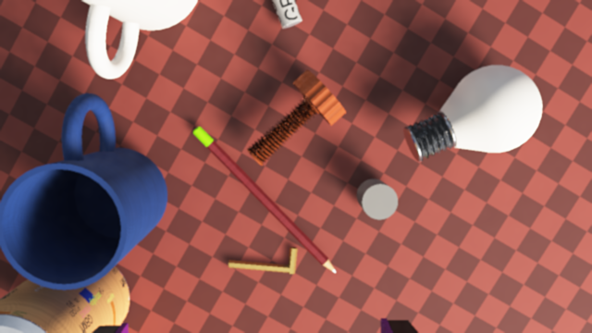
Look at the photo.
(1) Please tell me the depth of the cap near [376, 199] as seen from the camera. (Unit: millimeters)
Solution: 362 mm
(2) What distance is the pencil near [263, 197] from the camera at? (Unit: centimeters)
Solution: 38.0 cm
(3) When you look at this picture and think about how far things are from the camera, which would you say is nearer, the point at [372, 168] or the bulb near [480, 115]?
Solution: the bulb near [480, 115]
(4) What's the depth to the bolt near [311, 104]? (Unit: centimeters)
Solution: 35.4 cm
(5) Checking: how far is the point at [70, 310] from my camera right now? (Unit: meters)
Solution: 0.302 m
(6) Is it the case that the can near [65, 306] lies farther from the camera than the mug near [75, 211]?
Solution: no
